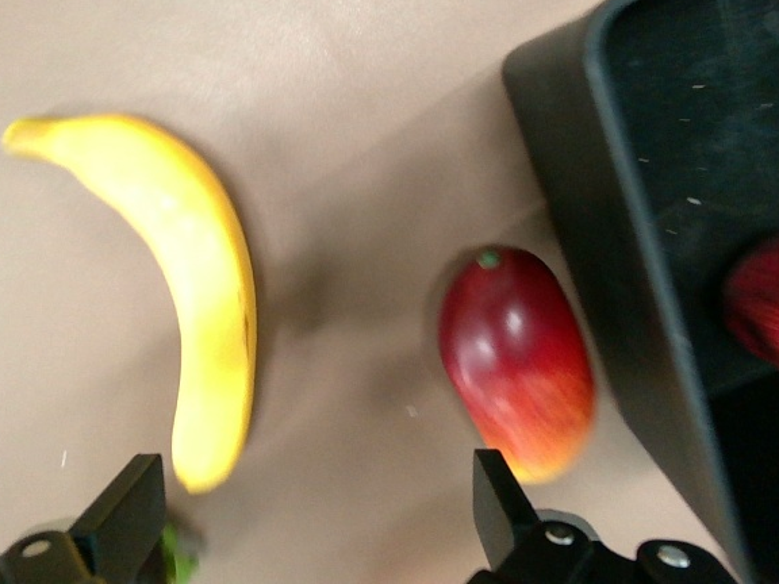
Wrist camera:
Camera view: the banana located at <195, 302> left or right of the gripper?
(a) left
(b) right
(a)

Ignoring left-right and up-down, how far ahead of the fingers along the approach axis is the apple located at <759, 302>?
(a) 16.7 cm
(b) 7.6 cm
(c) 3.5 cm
(b)

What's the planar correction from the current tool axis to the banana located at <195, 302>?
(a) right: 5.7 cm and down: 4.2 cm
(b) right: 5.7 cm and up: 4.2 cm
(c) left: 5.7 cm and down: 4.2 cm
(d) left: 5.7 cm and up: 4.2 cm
(d)

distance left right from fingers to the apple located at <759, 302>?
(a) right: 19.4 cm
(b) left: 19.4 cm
(a)

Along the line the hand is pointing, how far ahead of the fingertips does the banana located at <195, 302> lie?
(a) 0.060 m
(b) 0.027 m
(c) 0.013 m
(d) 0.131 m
(a)

